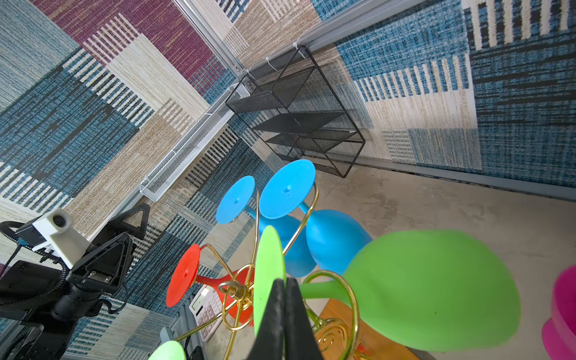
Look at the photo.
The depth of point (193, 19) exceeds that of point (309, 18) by 9 in.
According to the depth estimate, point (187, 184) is 29 in from the camera.
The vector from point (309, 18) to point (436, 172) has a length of 18 in.
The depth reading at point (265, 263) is 5 in.
